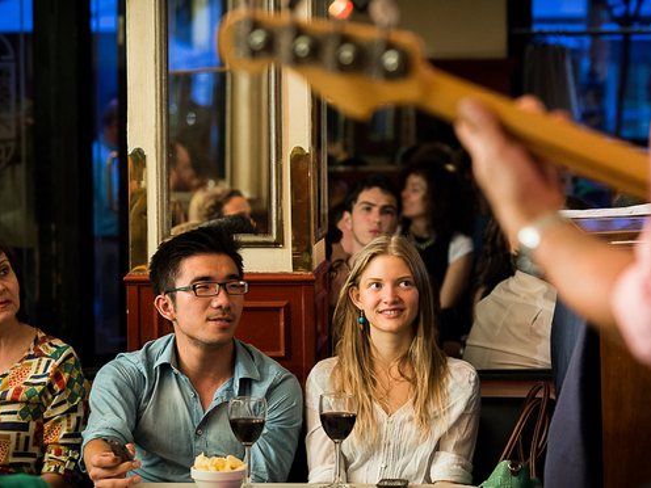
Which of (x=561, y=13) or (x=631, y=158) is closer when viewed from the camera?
(x=631, y=158)

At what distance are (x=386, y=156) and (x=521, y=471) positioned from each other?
668 centimetres

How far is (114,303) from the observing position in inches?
259

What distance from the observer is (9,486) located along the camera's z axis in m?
2.73

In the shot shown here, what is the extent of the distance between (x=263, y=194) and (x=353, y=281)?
62.7 inches

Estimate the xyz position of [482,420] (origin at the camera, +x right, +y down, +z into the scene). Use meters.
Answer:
(0.45, 0.50, 3.95)

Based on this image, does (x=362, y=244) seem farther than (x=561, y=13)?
No

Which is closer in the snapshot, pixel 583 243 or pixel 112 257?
pixel 583 243

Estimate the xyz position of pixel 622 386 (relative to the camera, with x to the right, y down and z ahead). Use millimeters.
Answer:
(642, 307, 2977)

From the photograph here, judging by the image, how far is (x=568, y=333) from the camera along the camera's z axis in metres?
3.49

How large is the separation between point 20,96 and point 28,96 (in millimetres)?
54

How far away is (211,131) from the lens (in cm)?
820

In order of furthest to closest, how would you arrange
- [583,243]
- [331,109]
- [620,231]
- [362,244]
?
[331,109] > [362,244] > [620,231] > [583,243]

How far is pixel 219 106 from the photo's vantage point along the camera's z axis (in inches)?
316

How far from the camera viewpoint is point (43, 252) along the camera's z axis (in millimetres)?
6423

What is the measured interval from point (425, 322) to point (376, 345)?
15cm

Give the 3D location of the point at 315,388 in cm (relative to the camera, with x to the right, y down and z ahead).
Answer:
(-3, 40, 383)

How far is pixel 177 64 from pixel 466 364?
6.02ft

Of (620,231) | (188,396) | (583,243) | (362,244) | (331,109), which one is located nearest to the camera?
(583,243)

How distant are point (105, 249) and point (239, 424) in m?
3.62

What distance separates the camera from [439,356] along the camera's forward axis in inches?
151

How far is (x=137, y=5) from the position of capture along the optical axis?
4657mm

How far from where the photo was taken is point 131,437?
361 centimetres
